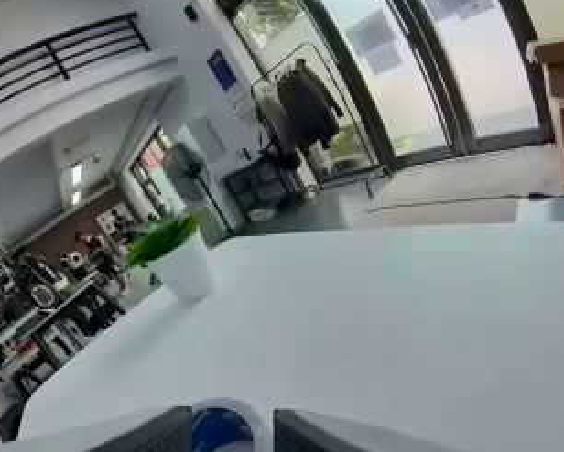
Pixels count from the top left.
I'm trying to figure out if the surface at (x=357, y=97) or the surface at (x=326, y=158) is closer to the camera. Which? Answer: the surface at (x=357, y=97)
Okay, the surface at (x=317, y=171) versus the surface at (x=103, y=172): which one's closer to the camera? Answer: the surface at (x=317, y=171)
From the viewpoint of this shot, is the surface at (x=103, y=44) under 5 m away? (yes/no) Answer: yes
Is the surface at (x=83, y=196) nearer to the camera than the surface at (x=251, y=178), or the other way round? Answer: the surface at (x=251, y=178)
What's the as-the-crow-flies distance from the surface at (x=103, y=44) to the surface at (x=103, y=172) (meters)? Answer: 2.32 m
